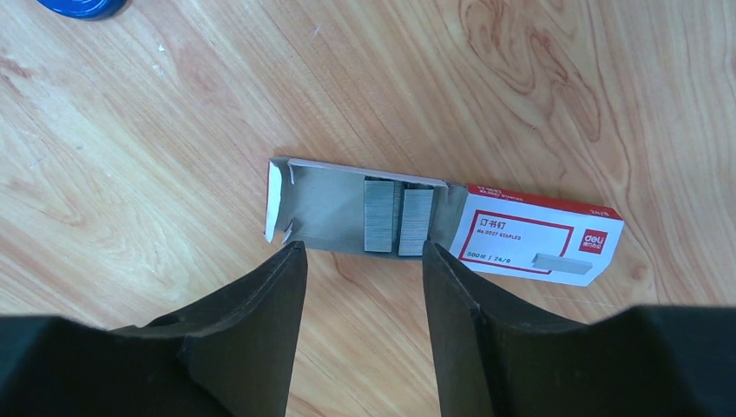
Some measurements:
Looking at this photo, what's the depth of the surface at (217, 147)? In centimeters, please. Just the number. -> 15.7
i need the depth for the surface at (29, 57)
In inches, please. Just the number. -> 5.5
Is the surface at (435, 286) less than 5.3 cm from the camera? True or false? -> False.
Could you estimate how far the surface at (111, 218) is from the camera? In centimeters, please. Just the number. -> 17.3
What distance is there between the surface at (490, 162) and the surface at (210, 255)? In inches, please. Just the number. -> 5.5
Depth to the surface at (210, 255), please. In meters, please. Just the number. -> 0.183
